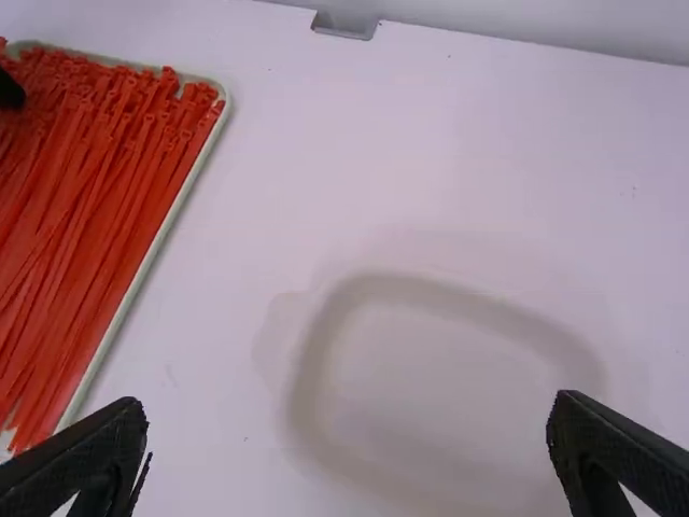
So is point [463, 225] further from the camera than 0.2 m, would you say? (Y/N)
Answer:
Y
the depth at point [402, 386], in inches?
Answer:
11.3 in
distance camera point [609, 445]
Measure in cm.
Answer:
7.4 cm
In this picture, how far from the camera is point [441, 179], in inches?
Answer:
13.6 in
